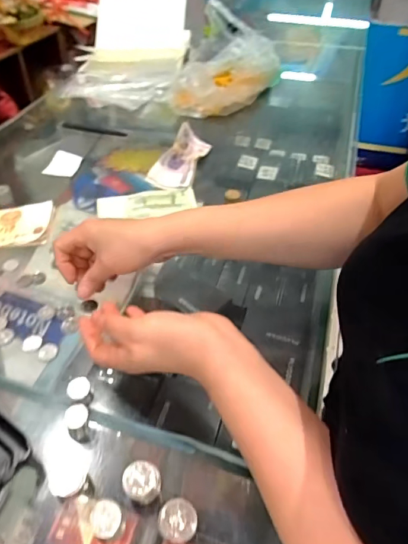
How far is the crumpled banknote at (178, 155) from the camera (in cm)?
63.8
